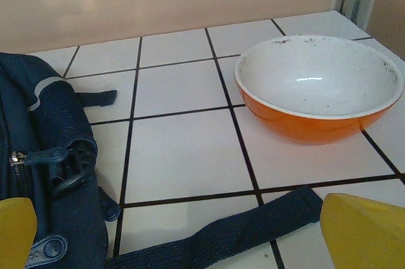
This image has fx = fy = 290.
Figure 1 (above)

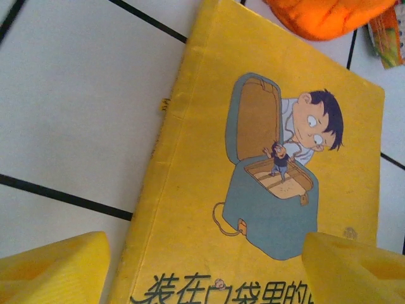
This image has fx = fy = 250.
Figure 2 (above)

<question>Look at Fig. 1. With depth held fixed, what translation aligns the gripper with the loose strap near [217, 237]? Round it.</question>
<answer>Just 3cm right and 8cm down.</answer>
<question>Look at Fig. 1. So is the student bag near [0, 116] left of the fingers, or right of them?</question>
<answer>My answer: left.</answer>
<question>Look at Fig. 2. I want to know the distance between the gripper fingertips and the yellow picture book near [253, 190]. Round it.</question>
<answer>roughly 5cm</answer>
